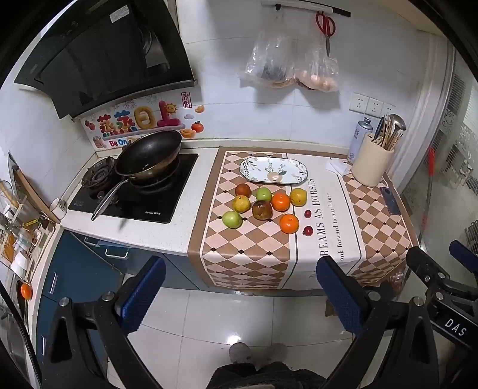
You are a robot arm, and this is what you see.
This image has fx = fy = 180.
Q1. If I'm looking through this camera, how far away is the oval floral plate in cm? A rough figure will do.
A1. roughly 76 cm

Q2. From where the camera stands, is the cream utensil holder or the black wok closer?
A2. the cream utensil holder

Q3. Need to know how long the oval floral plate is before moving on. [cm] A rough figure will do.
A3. roughly 29 cm

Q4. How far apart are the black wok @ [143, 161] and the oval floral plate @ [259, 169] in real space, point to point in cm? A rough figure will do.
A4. roughly 54 cm

